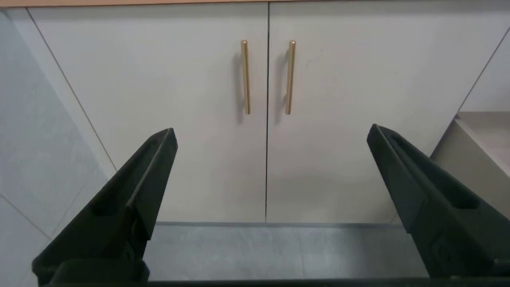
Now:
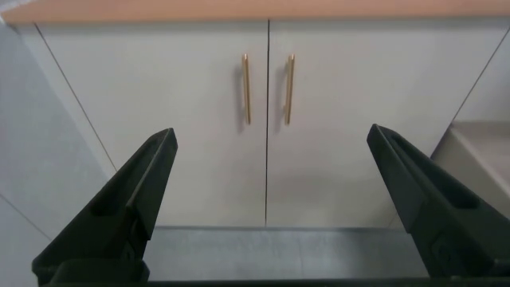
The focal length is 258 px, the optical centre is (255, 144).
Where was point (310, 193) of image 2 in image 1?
[311, 187]
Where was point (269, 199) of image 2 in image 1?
[269, 194]
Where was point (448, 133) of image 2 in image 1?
[453, 125]
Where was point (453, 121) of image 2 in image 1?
[458, 113]
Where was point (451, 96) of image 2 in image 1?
[456, 86]
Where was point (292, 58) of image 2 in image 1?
[293, 43]
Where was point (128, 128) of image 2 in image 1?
[125, 120]
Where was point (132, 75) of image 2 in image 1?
[128, 63]
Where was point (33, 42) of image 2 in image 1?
[25, 28]
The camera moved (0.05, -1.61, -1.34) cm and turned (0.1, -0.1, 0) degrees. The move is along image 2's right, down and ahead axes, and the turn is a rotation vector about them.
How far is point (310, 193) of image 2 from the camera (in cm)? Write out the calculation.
In image 1: (311, 187)
Lens distortion: small
Without the rotation = (311, 187) rotated by (-0.1, 0.1, 0) degrees = (311, 187)
Shift in y = 187 - 193 = -6 px, too small to triangulate
Depth ≈ 71.5 cm
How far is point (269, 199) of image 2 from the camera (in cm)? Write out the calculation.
In image 1: (269, 194)
Lens distortion: small
Without the rotation = (269, 194) rotated by (-0.1, 0.1, 0) degrees = (269, 194)
Shift in y = 194 - 199 = -5 px, too small to triangulate
Depth ≈ 73.1 cm
